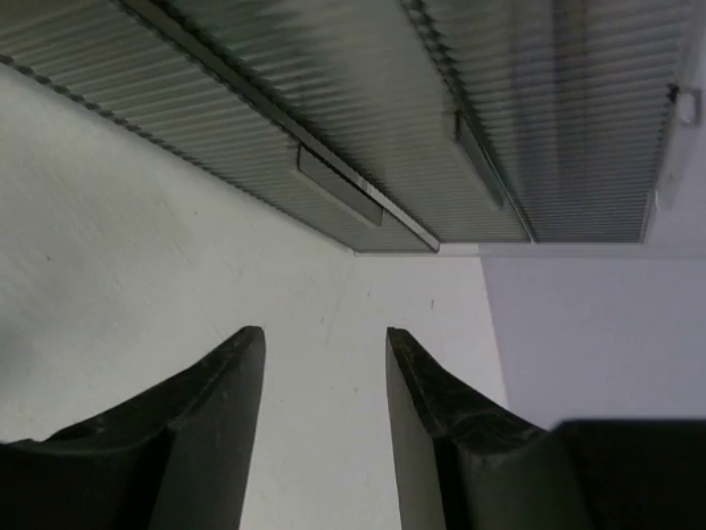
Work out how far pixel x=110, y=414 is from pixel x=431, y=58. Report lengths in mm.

103 mm

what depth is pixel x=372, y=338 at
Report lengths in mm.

365 mm

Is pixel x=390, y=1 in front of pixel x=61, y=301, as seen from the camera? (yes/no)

yes

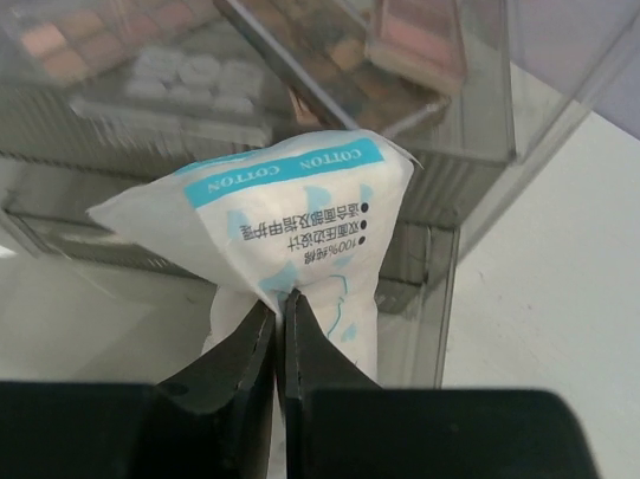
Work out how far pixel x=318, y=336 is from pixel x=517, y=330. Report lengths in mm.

236 mm

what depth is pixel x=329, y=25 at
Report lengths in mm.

226 mm

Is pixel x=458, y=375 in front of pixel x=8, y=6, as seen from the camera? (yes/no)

no

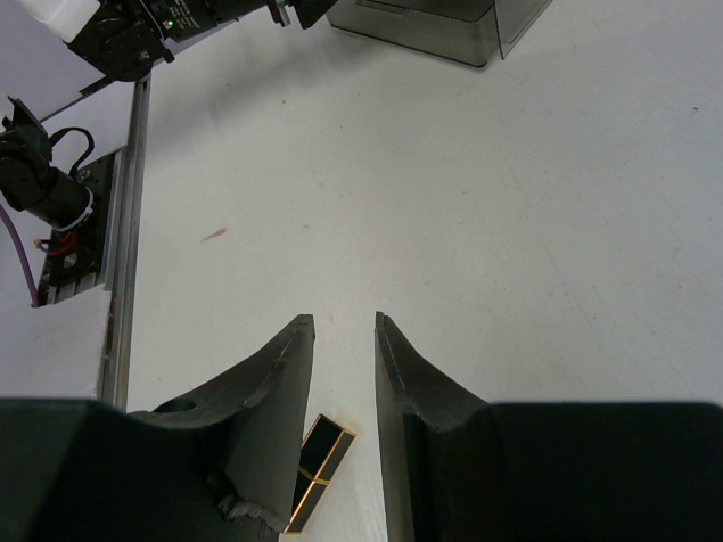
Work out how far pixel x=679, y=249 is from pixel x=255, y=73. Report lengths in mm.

525 mm

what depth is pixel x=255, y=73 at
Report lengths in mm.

593 mm

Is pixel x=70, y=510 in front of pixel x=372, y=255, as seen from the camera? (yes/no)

yes

